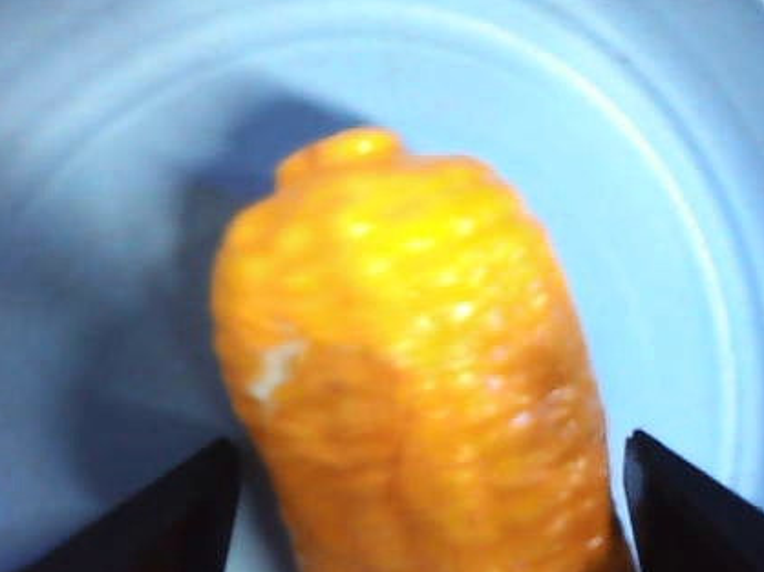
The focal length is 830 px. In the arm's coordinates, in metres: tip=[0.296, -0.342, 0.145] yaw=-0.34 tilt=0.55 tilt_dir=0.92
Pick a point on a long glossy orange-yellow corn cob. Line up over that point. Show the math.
Long glossy orange-yellow corn cob: at (403, 349)
Going straight down, the gripper lands at: (440, 457)
Offset right in the image ≈ -0.009 m
Offset up in the image ≈ 0.015 m
Image right, in the arm's axes = (cos(yaw), sin(yaw)) = (cos(-0.34), sin(-0.34)) = (0.943, -0.333)
Image up, in the arm's axes = (-sin(yaw), cos(yaw)) = (0.333, 0.943)
Move = offset right × image right + offset up × image up = -0.009 × (0.943, -0.333) + 0.015 × (0.333, 0.943) = (-0.003, 0.017) m
New position = tip + move = (0.296, -0.342) + (-0.003, 0.017) = (0.293, -0.325) m
Length of the move = √((-0.003)² + 0.017²) = 0.017 m
Lined up before moving (within 0.02 m)? 0.017 < 0.02, so yes
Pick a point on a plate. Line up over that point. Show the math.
Plate: at (101, 19)
Going straight down, the gripper lands at: (440, 457)
Offset right in the image ≈ -0.051 m
Offset up in the image ≈ 0.065 m
Image right, in the arm's axes = (cos(yaw), sin(yaw)) = (cos(-0.34), sin(-0.34)) = (0.943, -0.333)
Image up, in the arm's axes = (-sin(yaw), cos(yaw)) = (0.333, 0.943)
Move = offset right × image right + offset up × image up = -0.051 × (0.943, -0.333) + 0.065 × (0.333, 0.943) = (-0.026, 0.078) m
New position = tip + move = (0.296, -0.342) + (-0.026, 0.078) = (0.270, -0.264) m
Length of the move = √((-0.026)² + 0.078²) = 0.082 m
Lined up before moving (within 0.02 m)? 0.082 ≥ 0.02, so no
